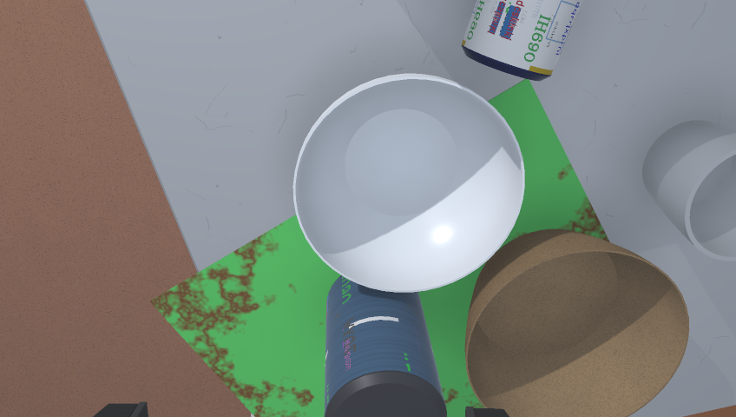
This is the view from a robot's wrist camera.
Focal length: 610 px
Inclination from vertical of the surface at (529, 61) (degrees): 81
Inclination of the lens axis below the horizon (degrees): 66
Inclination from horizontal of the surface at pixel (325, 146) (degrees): 45
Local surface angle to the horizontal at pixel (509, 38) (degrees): 23
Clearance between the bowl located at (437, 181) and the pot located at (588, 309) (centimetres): 1.4
